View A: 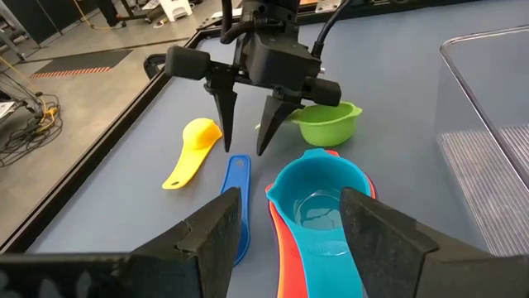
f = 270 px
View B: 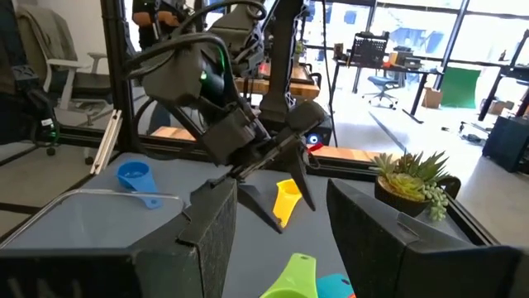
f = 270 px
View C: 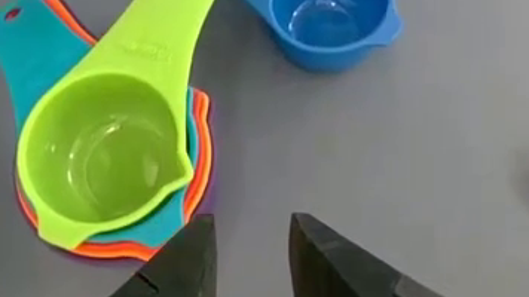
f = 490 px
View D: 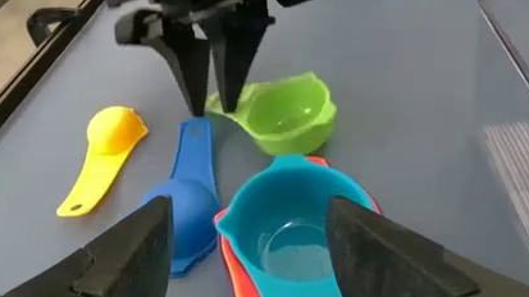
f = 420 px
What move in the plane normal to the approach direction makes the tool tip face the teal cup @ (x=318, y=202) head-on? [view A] 3.5 centimeters to the right and 6.8 centimeters down should do it.
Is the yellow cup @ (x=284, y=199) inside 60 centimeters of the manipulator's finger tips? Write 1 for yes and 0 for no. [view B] 1
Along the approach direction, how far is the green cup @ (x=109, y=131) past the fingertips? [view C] Close to 9.8 centimeters.
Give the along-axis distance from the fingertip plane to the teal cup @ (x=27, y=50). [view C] About 11.5 centimeters.
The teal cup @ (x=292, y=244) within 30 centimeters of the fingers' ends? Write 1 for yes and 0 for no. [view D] 1
